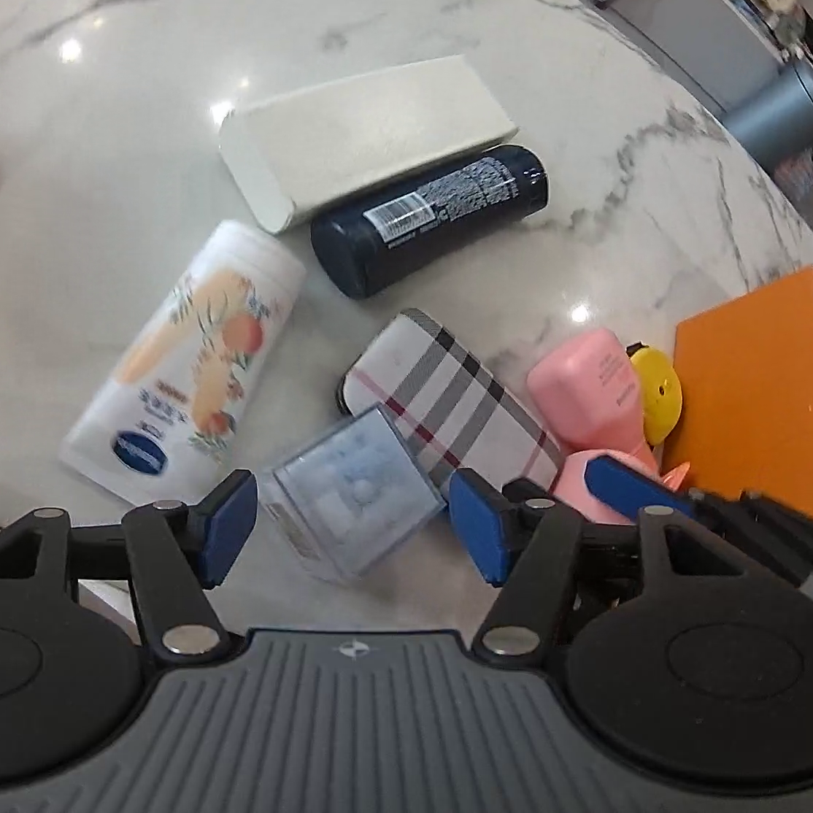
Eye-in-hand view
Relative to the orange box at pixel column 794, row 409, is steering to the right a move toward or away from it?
toward
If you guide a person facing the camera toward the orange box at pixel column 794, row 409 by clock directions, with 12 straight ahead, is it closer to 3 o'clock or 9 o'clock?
9 o'clock
